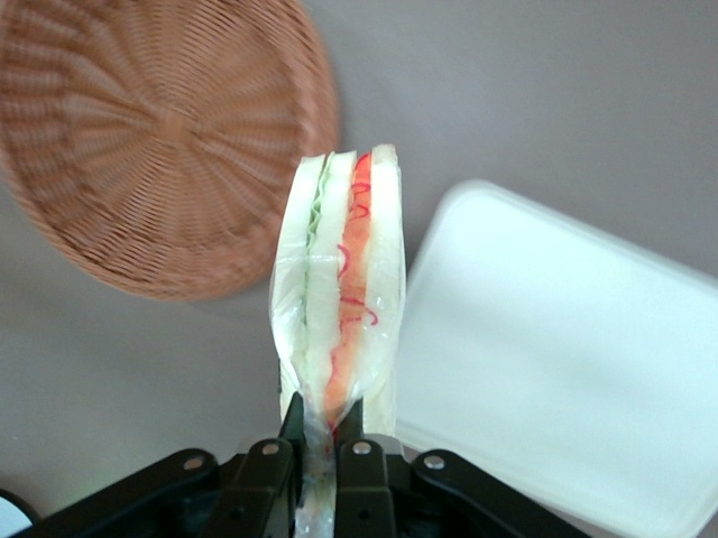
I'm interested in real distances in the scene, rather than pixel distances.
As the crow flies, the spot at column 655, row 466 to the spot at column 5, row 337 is 689mm.
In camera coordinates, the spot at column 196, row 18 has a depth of 357mm.
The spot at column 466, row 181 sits 382mm from the camera.
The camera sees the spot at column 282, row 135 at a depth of 372mm.
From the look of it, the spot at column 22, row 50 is 353mm from the camera.
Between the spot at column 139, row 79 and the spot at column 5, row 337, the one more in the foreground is the spot at column 139, row 79.
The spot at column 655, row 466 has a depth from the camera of 432mm.
